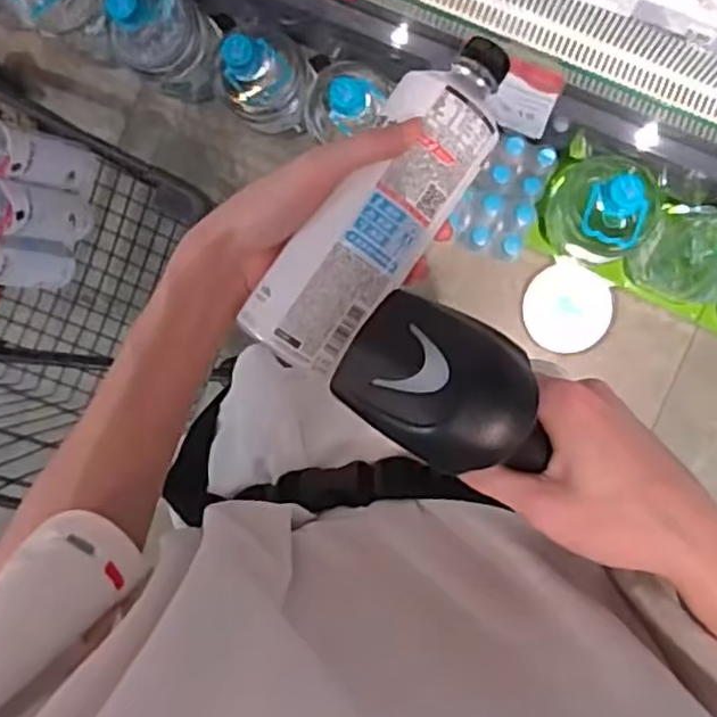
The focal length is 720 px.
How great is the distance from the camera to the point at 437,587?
364 millimetres

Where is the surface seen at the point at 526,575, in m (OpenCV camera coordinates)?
(0.085, 0.108, 0.363)

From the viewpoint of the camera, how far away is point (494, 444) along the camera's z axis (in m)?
0.329

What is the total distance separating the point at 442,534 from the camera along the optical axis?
39.6 cm

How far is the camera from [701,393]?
137.6 cm

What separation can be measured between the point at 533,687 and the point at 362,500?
154 mm

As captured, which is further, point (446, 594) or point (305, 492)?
point (305, 492)

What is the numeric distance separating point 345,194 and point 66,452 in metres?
0.200

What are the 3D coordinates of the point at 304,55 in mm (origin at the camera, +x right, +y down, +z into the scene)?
(-97, -556, 1290)

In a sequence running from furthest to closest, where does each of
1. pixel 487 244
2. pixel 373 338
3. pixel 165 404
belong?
1. pixel 487 244
2. pixel 165 404
3. pixel 373 338

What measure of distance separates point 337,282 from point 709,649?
24.7cm

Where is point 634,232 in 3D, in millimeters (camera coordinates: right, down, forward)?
(407, -186, 1026)

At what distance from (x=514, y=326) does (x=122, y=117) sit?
2.880 ft

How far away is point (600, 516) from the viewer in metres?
0.322

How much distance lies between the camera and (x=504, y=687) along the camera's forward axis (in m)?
0.306

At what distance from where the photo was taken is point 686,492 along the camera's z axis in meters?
0.320

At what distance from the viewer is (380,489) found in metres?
0.441

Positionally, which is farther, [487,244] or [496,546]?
[487,244]

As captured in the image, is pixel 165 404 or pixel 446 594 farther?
pixel 165 404

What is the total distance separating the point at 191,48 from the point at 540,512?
3.854 feet

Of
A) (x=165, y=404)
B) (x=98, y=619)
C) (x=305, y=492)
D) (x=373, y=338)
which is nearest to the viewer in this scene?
(x=98, y=619)

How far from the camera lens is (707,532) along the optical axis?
12.42 inches

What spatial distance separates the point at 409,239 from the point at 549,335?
1.083m
